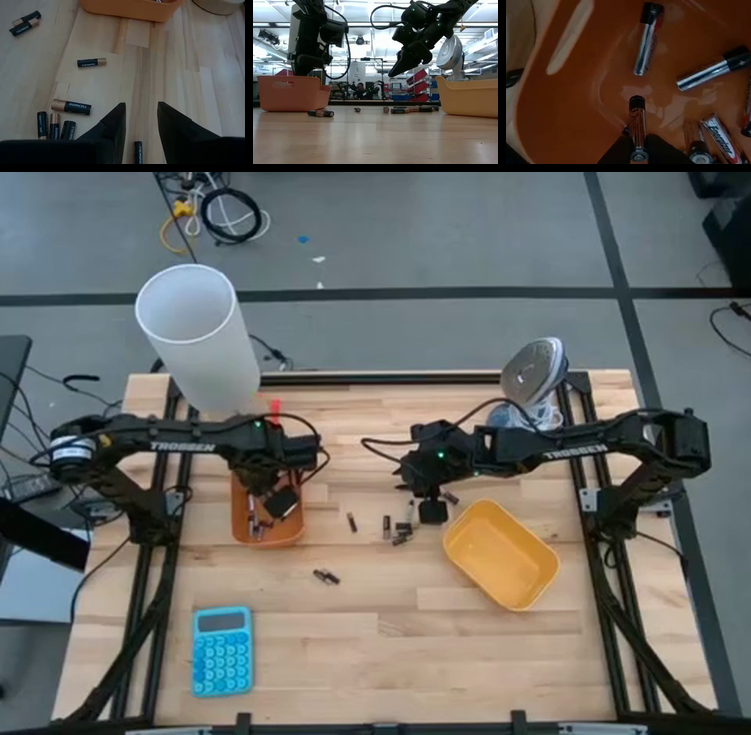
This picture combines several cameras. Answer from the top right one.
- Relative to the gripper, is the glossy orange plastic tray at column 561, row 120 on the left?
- Yes
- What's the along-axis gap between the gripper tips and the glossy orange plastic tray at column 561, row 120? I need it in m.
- Around 0.032 m
